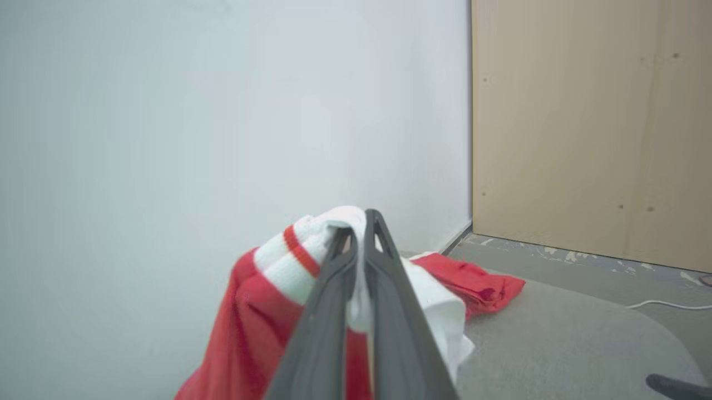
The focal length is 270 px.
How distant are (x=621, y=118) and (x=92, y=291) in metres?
1.654

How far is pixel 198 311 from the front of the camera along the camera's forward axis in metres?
0.459

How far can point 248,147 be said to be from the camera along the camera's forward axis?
500 mm

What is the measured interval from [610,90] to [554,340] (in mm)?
1214

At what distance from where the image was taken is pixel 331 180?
2.188 ft

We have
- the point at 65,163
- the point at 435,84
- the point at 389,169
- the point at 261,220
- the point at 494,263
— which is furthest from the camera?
the point at 494,263

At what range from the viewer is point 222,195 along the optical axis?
473 mm

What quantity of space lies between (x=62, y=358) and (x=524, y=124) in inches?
61.98

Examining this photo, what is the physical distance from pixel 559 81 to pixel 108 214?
1520 mm

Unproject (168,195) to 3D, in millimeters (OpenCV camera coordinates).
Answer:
(-293, -26, 410)

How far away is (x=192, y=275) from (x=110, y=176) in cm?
19.1

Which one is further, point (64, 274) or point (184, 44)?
point (184, 44)

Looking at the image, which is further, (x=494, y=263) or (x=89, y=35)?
(x=494, y=263)

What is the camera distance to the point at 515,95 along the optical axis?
1.197m

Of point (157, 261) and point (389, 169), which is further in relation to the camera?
point (389, 169)

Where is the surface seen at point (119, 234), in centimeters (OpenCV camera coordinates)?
(-33.6, 3.2, 36.7)

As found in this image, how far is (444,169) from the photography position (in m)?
1.158

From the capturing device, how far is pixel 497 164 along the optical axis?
1.307 m

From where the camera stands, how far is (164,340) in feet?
1.386

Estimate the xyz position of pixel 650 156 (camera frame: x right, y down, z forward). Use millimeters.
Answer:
(1172, -220, 1007)

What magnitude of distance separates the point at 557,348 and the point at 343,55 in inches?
27.91

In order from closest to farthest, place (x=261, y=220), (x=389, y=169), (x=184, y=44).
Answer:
(x=184, y=44) → (x=261, y=220) → (x=389, y=169)

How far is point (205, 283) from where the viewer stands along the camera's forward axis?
46.4 centimetres
